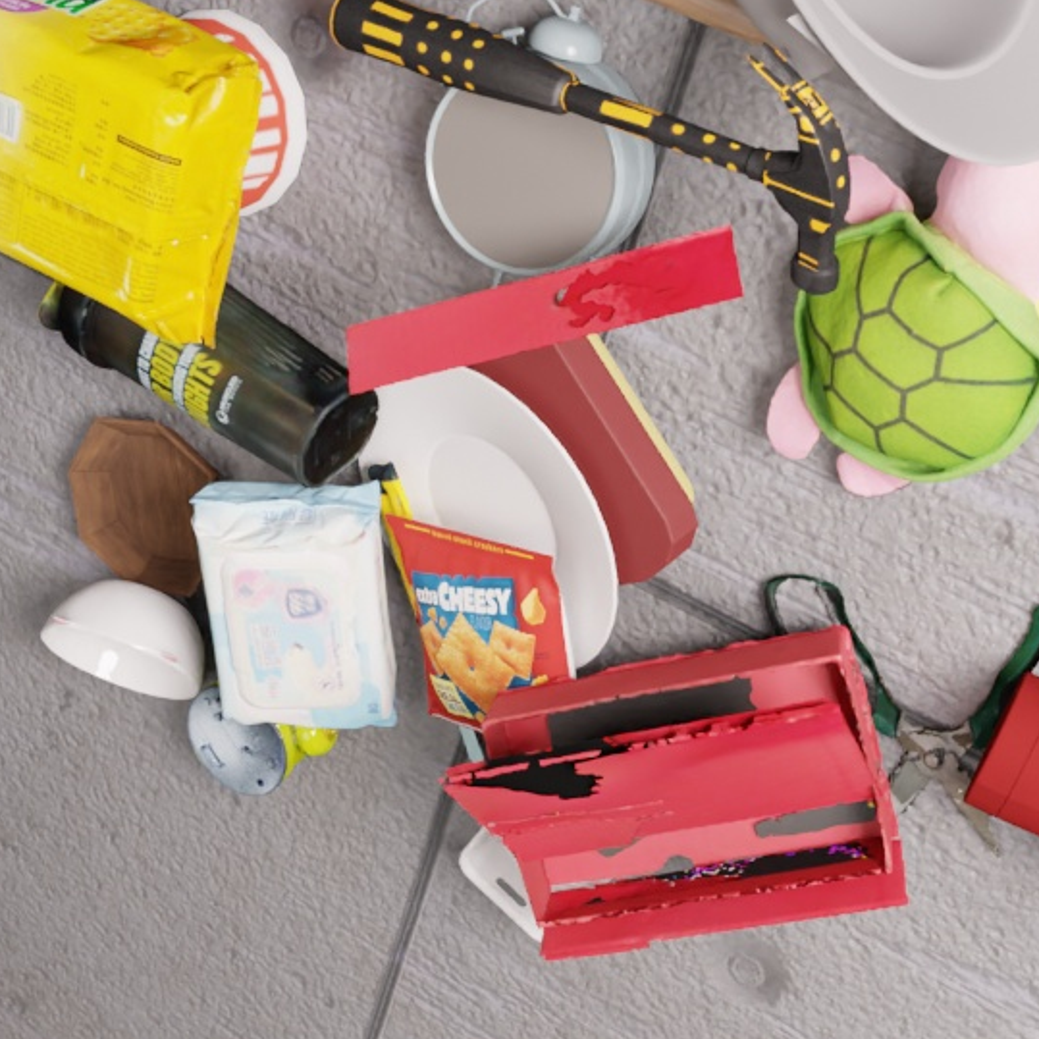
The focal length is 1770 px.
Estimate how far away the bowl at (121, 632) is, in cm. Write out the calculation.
Edges: (48, 617), (204, 675)
Physical size across the line of sight ≈ 11.4 cm
Size in pixels = √((204 - 48)² + (675 - 617)²) = 166 px
Distance = focal length · physical size / size in pixels = 1770 · 11.4 / 166 = 121.6 cm
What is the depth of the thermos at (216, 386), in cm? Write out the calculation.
Edges: (53, 286), (355, 459)
Physical size across the line of sight ≈ 21.3 cm
Size in pixels = √((355 - 53)² + (459 - 286)²) = 348 px
Distance = focal length · physical size / size in pixels = 1770 · 21.3 / 348 = 108.3 cm
